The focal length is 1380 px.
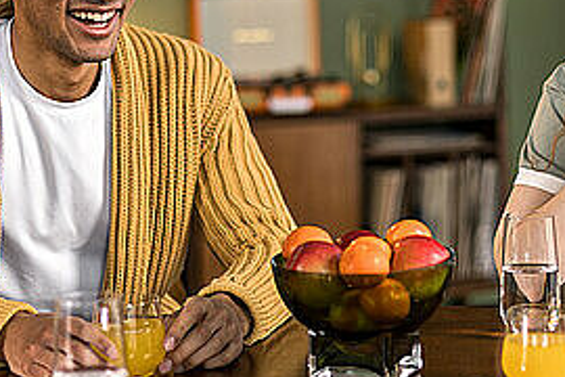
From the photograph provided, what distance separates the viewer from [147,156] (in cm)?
222

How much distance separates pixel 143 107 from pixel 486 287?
221 centimetres

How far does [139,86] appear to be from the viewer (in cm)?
225

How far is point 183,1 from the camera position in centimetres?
421

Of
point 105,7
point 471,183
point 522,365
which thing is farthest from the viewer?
point 471,183

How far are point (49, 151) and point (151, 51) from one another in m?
0.23

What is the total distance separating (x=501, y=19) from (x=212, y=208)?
2.17m

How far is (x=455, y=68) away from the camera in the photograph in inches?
171

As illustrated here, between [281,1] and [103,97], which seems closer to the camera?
[103,97]

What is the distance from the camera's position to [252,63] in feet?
13.8

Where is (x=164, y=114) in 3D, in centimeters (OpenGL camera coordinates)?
(-19, 12, -223)

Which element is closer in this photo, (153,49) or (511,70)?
(153,49)

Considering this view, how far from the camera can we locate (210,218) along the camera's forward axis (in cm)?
220

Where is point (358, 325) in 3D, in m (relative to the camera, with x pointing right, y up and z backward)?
(0.09, -0.16, -1.60)

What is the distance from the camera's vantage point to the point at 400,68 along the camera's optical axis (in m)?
4.40

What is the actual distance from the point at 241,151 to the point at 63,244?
318mm

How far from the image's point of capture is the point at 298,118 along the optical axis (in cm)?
395

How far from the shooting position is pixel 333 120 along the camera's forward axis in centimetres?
398

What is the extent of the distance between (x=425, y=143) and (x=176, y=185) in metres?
1.99

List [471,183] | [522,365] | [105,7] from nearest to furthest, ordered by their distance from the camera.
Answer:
1. [522,365]
2. [105,7]
3. [471,183]

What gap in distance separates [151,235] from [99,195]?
0.12 m

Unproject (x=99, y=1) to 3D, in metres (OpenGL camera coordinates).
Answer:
(-0.29, 0.30, -2.22)

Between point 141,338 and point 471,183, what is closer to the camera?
point 141,338
